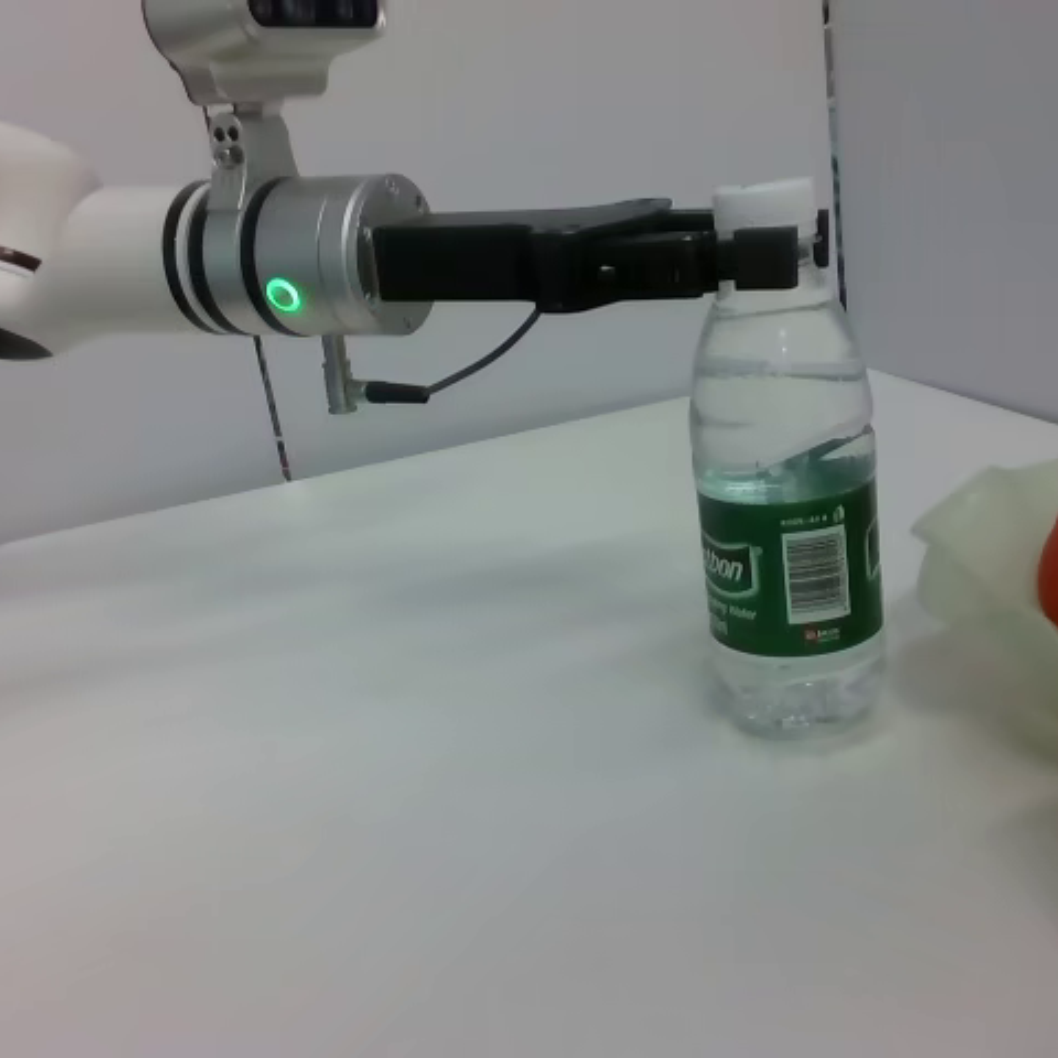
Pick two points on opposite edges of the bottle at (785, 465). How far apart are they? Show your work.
Actual span ≈ 18.6 cm
Edge pixels: (764, 185), (806, 735)
Span in the image = √((806 - 764)² + (735 - 185)²) = 552 px
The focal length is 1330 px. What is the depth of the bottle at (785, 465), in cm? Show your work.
Distance from the camera = focal length × actual span / span in the image = 1330 × 18.6 / 552 = 44.8 cm
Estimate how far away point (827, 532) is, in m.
0.428
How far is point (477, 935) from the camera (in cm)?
38.2
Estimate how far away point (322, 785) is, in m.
0.476
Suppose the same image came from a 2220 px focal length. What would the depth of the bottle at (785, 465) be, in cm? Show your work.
Distance from the camera = focal length × actual span / span in the image = 2220 × 18.6 / 552 = 74.8 cm
